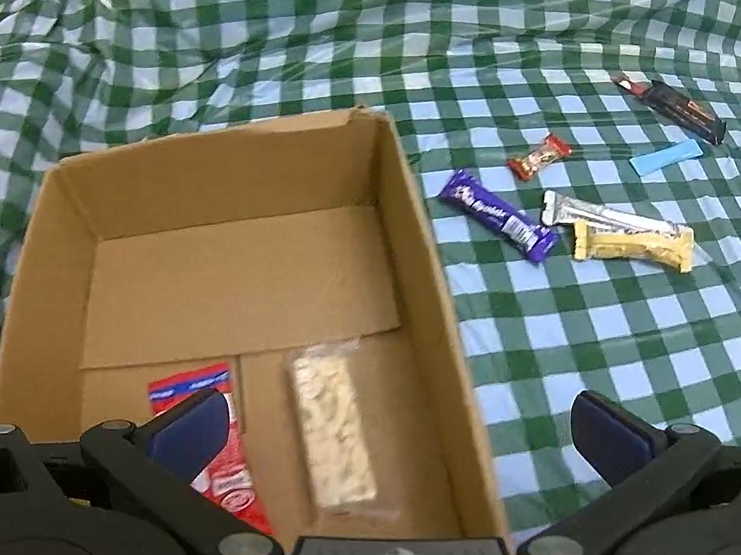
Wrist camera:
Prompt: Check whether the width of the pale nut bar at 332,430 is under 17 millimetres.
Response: No.

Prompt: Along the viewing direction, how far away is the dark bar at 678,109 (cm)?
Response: Around 58.0 centimetres.

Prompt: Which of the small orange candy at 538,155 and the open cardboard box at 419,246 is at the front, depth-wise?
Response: Pretty sure it's the open cardboard box.

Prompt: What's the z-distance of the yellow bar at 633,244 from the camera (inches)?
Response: Looks like 18.0 inches.

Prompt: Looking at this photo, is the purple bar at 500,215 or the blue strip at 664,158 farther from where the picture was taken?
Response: The blue strip is further.

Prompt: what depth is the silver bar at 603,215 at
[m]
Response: Maybe 0.492 metres.

